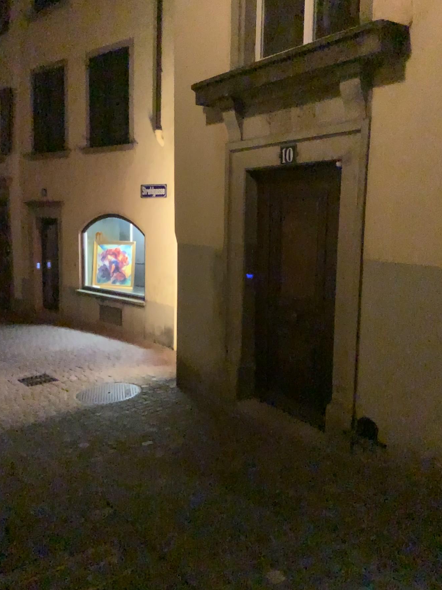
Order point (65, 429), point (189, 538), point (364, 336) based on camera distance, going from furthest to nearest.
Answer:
1. point (65, 429)
2. point (364, 336)
3. point (189, 538)

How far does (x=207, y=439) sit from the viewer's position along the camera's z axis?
454 cm

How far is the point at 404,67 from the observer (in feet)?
11.6

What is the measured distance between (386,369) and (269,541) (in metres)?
1.54

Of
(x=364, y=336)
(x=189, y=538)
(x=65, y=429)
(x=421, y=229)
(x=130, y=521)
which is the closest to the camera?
(x=189, y=538)

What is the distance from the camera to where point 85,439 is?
4538mm

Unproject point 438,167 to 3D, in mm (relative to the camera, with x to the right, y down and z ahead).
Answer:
(1396, -816, 3381)

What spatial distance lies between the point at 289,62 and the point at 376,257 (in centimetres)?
166

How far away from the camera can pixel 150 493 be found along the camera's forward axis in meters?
3.55

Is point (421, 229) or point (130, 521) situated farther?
point (421, 229)

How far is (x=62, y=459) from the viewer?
413 centimetres

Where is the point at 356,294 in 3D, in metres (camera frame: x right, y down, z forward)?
(1.04, 0.00, 4.08)

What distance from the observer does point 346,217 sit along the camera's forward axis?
4100mm

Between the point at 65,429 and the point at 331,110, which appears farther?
the point at 65,429

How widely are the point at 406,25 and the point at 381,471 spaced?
307 centimetres

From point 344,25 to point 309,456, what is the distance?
331 centimetres

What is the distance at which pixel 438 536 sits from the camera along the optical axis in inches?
118

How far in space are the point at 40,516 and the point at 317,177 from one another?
3.26 m

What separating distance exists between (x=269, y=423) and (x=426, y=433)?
1551 mm

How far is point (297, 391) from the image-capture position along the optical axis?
4981mm

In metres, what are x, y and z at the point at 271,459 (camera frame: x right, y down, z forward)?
(0.39, 1.25, 4.09)

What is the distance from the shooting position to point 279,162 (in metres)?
4.68
